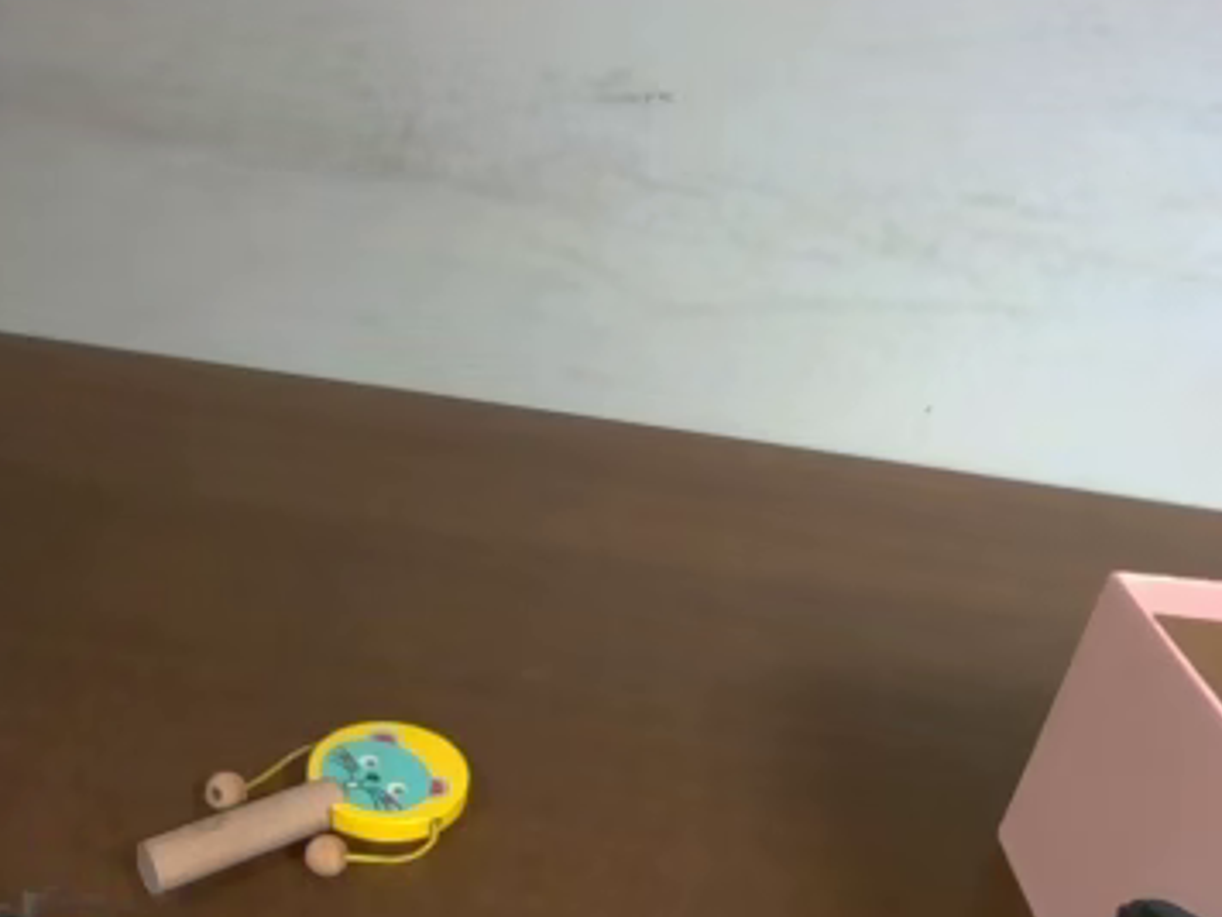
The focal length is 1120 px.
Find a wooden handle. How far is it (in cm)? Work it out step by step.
Location: (228, 839)
Edge pixels: (143, 870), (342, 795)
Size in pixels = sqrt((342 - 143)**2 + (870 - 795)**2) = 213 px
Real size ~ 5.8 cm
Distance from the camera = focal length * real size / size in pixels = 1120 * 5.8 / 213 = 30.5 cm
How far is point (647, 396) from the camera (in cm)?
61.7
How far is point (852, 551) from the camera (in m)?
0.53
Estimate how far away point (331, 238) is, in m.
0.59
